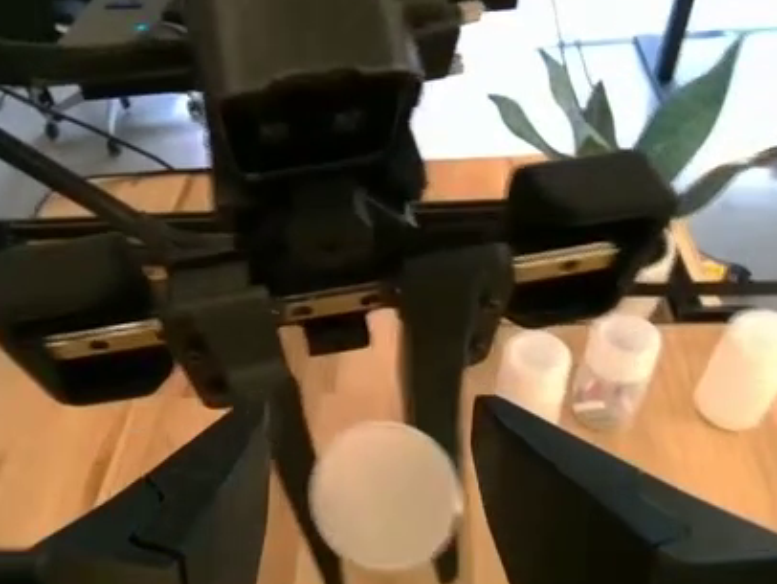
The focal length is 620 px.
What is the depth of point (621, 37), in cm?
253.8
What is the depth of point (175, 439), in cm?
54.0
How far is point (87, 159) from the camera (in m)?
2.465
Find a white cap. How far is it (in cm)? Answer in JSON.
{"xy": [383, 479], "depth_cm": 10.6}
